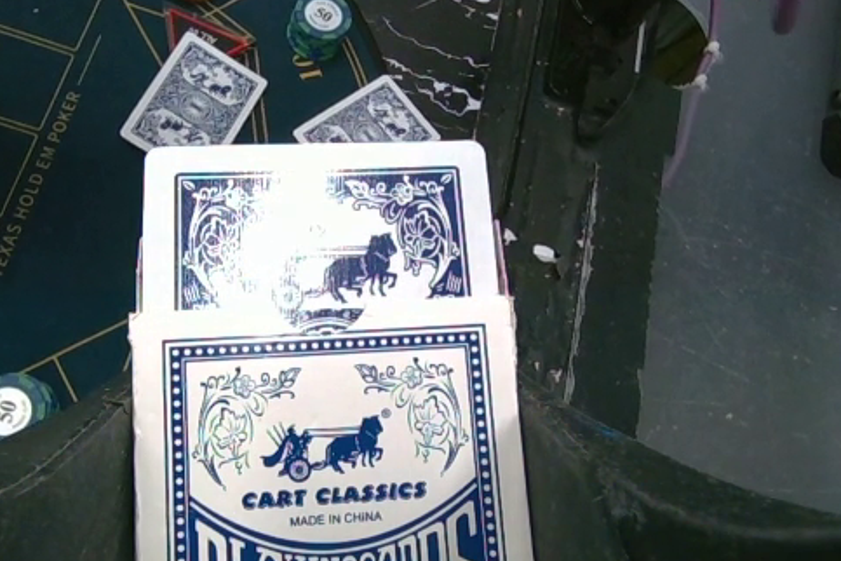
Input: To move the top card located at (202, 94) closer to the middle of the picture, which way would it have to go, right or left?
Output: right
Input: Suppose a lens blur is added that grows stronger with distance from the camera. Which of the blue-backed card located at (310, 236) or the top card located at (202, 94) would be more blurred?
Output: the top card
